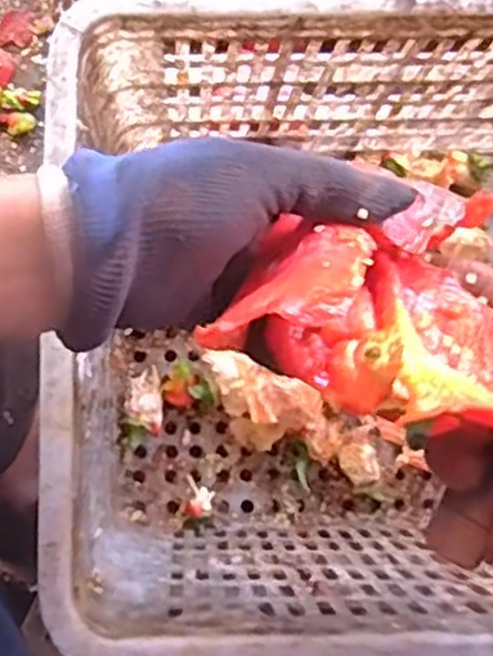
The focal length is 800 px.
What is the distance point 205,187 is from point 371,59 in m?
0.246

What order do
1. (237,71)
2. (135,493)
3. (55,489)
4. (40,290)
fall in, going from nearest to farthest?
(40,290) → (55,489) → (237,71) → (135,493)

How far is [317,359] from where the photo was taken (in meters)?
0.337

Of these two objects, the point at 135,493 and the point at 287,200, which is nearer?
the point at 287,200

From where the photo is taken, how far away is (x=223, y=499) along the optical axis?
685 millimetres

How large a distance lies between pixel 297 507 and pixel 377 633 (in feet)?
0.877

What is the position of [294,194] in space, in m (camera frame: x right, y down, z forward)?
(0.019, -0.054, 0.321)

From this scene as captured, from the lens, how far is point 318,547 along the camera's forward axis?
0.618 meters

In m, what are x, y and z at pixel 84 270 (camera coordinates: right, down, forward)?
(-0.061, -0.021, 0.297)

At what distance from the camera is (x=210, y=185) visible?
30.5 cm

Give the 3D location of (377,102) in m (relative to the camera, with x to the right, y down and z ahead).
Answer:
(0.097, -0.166, 0.578)

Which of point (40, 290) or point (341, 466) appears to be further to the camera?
point (341, 466)

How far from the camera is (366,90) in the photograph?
563 millimetres

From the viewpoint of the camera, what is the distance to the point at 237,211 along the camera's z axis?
31.0 centimetres

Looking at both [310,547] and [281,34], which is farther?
[310,547]

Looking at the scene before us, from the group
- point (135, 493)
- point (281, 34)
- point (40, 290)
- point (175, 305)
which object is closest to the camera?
point (40, 290)

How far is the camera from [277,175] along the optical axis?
31.5 cm

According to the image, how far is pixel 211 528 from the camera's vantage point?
67.0cm

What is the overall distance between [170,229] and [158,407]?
1.247ft

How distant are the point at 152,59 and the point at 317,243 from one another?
22.8 centimetres

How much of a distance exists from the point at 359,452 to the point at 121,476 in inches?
7.60

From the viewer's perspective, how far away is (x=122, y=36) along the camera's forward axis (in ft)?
1.474

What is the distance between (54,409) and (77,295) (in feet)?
0.405
